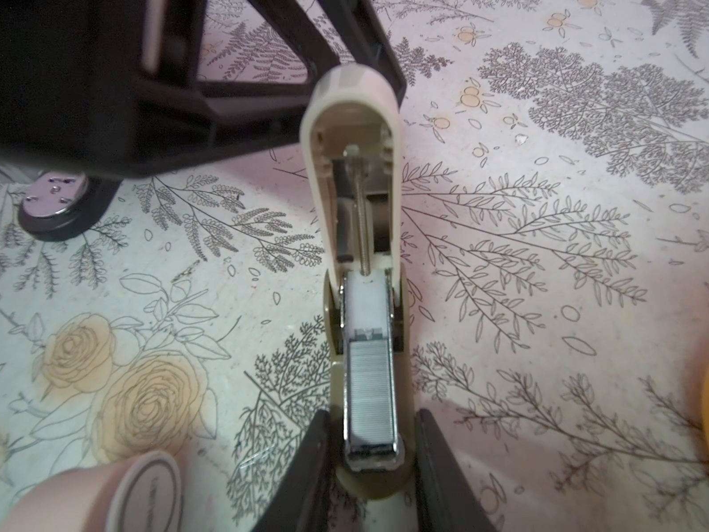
- which is closer to the gripper's fingertips, the seated staples near (372, 386) or the raised lid near (352, 107)? select one.
(a) the raised lid
(b) the seated staples
- b
- When the seated staples near (372, 386) is moved to the open stapler near (358, 275), is the motion up or down in the image?
(a) up
(b) down
- a
